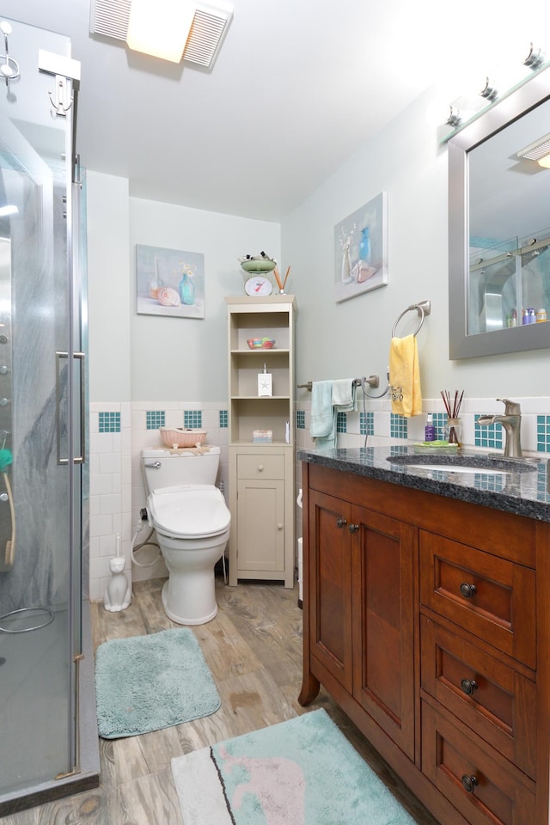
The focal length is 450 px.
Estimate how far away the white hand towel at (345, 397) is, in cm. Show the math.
Edges: (343, 379), (343, 412)
Actual span ≈ 17.0 cm
Span in the image = 412 - 379 = 33 px
Distance from the camera = focal length · actual span / span in the image = 450 · 17.0 / 33 = 231.8 cm
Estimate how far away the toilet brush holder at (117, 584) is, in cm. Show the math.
Edges: (123, 556), (114, 612)
Actual span ≈ 31.1 cm
Span in the image = √((123 - 114)² + (612 - 556)²) = 57 px
Distance from the camera = focal length · actual span / span in the image = 450 · 31.1 / 57 = 245.5 cm
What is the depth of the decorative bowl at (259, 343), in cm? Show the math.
Edges: (246, 343), (275, 343)
Actual span ≈ 18.0 cm
Span in the image = 275 - 246 = 29 px
Distance from the camera = focal length · actual span / span in the image = 450 · 18.0 / 29 = 279.3 cm
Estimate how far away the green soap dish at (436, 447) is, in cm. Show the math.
Edges: (413, 447), (458, 447)
Actual span ≈ 16.2 cm
Span in the image = 458 - 413 = 45 px
Distance from the camera = focal length · actual span / span in the image = 450 · 16.2 / 45 = 162.0 cm
